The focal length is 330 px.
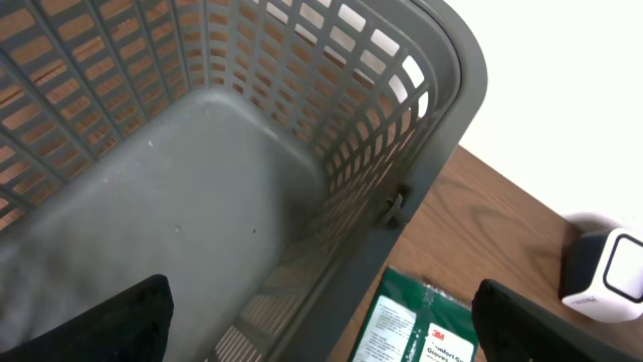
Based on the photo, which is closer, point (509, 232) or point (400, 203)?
point (400, 203)

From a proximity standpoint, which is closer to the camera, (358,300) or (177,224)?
(358,300)

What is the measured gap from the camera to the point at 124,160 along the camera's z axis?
400mm

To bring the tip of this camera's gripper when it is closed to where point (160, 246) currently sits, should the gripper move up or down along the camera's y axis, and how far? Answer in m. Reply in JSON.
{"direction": "down", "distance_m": 0.043}

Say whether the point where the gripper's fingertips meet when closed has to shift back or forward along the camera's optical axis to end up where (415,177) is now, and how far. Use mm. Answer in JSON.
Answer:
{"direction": "forward", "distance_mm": 85}

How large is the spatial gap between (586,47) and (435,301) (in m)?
0.35

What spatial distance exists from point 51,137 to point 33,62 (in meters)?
0.08

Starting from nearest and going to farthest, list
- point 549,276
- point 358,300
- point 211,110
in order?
point 358,300, point 211,110, point 549,276

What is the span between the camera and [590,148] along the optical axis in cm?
45.7

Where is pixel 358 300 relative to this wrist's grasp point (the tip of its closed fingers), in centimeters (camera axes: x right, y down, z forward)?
(1.7, 2.2, 5.7)

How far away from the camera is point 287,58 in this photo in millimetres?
357

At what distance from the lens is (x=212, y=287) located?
0.38 m

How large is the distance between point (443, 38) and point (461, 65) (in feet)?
0.09

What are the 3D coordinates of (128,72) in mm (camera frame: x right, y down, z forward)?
(-200, -110, 329)

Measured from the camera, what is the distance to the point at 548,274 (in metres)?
0.52

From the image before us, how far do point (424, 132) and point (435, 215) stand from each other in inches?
12.67

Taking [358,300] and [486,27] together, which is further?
[486,27]

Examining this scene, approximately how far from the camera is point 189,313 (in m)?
0.36

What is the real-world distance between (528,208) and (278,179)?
432 millimetres

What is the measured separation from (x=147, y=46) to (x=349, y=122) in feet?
0.73

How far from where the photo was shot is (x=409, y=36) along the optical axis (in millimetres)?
255

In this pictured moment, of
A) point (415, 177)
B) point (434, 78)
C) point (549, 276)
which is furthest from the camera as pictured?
point (549, 276)

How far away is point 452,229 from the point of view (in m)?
0.50

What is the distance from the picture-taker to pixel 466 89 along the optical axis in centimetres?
21.6

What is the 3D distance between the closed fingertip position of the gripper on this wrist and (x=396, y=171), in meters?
0.12

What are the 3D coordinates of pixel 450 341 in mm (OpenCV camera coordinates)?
(155, 196, 398)

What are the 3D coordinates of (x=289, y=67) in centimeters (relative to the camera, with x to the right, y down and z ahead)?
(-3.9, -12.7, 36.7)
